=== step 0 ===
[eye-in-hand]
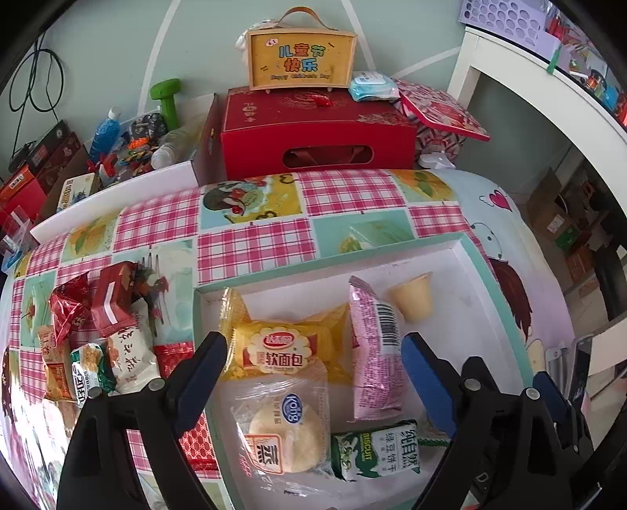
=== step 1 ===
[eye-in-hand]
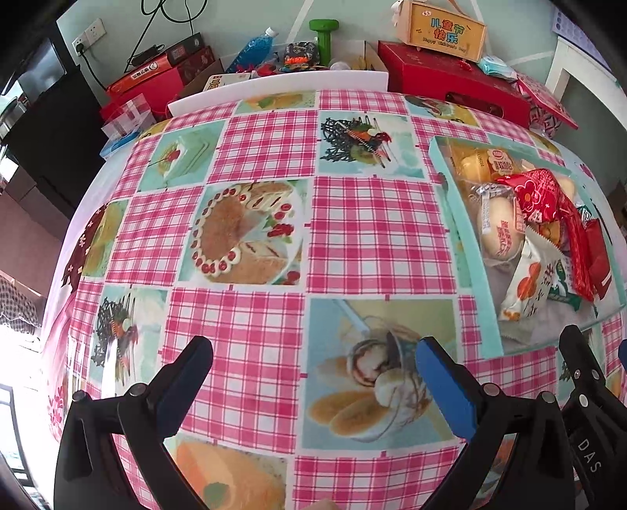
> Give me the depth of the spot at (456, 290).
Roughly 17.4 cm.
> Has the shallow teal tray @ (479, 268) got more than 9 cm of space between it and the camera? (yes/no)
Yes.
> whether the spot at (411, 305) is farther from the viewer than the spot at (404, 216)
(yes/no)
No.
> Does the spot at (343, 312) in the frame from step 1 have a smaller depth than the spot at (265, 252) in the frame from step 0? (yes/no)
Yes.
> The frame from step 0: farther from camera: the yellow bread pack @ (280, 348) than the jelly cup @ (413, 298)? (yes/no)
No.
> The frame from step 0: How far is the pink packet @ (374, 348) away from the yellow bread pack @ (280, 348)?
Roughly 6.3 cm.
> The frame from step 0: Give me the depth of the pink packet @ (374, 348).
Roughly 15.2 cm.
